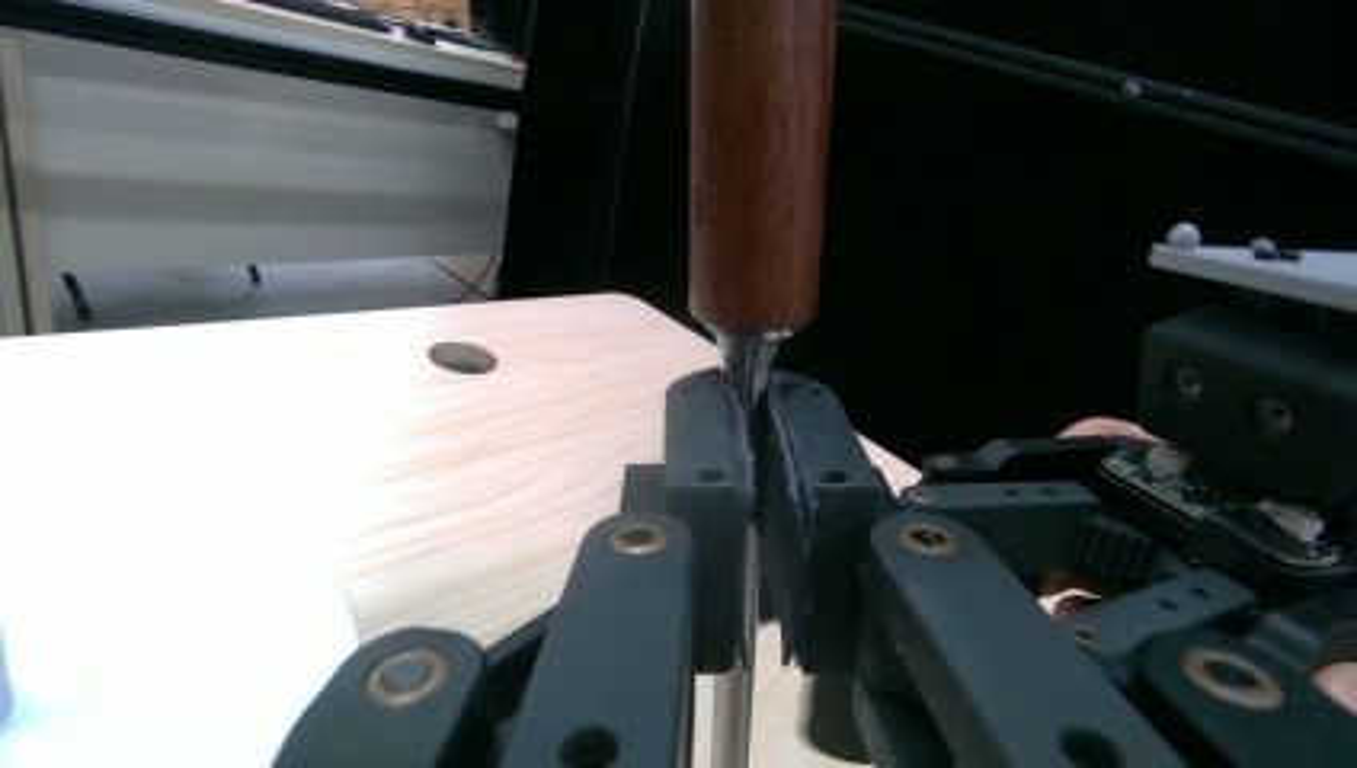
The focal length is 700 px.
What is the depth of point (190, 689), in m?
0.230
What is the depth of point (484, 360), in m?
0.515
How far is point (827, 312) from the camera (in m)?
1.325
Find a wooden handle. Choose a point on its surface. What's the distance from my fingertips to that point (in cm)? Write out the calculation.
Where the fingertips would meet: pixel (738, 430), depth ≈ 11.4 cm
Wooden handle: pixel (760, 40), depth ≈ 8.3 cm
Forward = object depth - fingertip depth = 8.3 - 11.4 = -3.1 cm
Right of the fingertips ≈ 0.0 cm
Down from the fingertips ≈ -4.9 cm
Straight-line distance = √(forward² + right² + down²) = √((-3.1)² + 0.0² + (-4.9)²) = 5.8 cm
